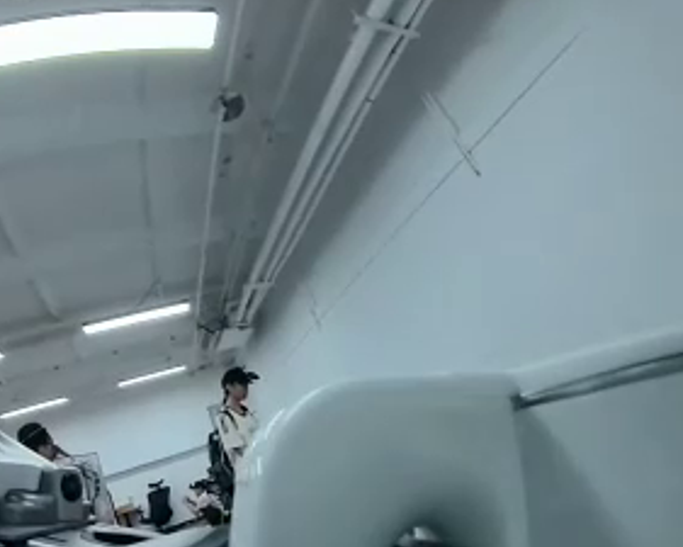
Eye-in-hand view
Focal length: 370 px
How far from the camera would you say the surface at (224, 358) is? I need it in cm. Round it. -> 565 centimetres.
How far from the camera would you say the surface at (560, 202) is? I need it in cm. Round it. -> 168 centimetres.
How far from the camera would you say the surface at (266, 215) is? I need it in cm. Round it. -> 390 centimetres.
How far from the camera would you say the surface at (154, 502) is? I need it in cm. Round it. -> 433 centimetres.
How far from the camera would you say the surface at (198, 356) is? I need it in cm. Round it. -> 537 centimetres.
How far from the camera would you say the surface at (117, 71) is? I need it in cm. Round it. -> 226 centimetres.
